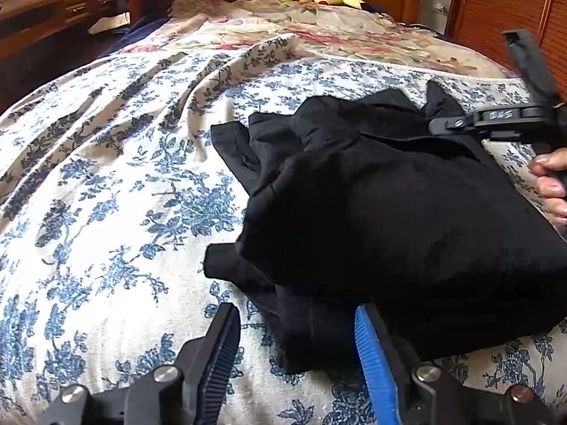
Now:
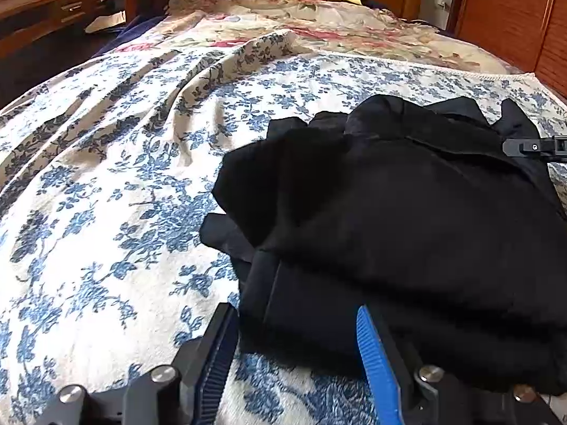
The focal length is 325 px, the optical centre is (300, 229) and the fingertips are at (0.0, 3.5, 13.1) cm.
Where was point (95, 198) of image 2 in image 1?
[116, 189]
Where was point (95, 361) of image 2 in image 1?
[128, 333]
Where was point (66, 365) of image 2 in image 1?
[97, 339]
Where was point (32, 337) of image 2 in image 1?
[62, 314]
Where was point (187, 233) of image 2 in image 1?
[209, 220]
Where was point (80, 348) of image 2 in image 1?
[112, 322]
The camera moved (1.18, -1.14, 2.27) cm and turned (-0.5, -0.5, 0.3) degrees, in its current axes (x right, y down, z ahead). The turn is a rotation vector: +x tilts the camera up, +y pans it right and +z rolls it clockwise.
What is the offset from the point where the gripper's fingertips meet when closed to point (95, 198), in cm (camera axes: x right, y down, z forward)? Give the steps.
In image 1: (116, 189)
Lens distortion: too large to triangulate
Estimated depth ≈ 23.8 cm
Right of the camera ≈ -17.6 cm
Down from the camera ≈ -2.6 cm
Offset = (right, down, depth) - fingertips = (-17.6, -2.6, 23.8) - (0.0, 3.5, 13.1) = (-17.6, -6.1, 10.7) cm
Between the fingers? no
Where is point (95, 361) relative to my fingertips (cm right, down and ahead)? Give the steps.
In image 1: (128, 333)
Lens distortion: too large to triangulate
Estimated depth ≈ 13.0 cm
Right of the camera ≈ -10.4 cm
Down from the camera ≈ 6.7 cm
Offset = (right, down, depth) - fingertips = (-10.4, 6.7, 13.0) - (0.0, 3.5, 13.1) = (-10.4, 3.2, -0.1) cm
Between the fingers? no
